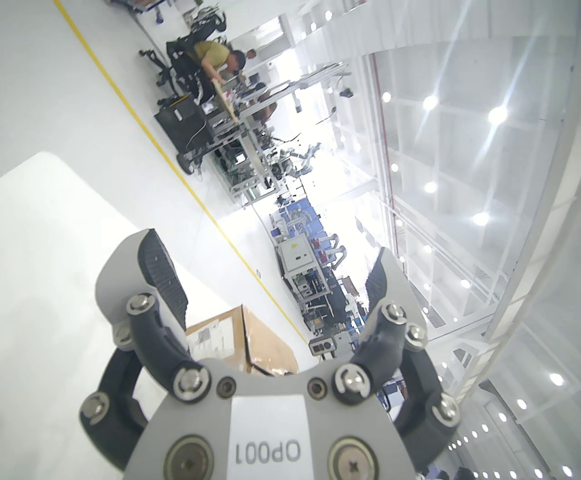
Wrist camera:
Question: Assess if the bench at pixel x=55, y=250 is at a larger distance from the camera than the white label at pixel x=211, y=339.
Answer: no

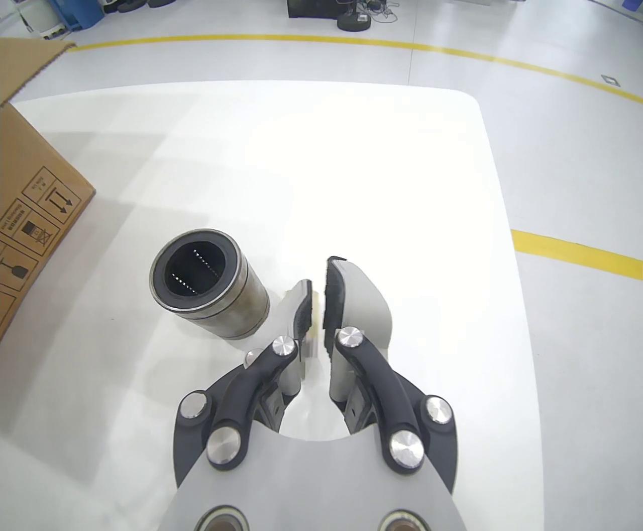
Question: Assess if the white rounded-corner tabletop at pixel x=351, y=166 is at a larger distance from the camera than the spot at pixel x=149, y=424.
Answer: yes

